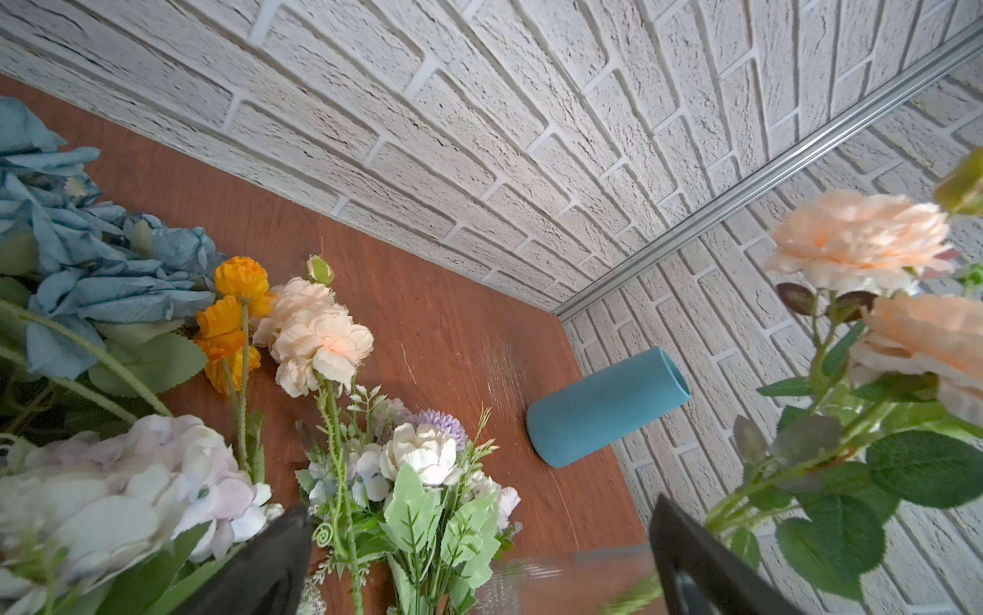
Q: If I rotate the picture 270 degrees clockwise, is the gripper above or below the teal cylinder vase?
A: Below
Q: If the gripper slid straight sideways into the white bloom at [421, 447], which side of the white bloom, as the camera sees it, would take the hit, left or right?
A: Right
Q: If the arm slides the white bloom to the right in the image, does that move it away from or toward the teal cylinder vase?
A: Toward
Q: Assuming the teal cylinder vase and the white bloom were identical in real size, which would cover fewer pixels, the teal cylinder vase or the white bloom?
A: The teal cylinder vase
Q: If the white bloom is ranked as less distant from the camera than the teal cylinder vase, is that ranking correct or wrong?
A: Correct
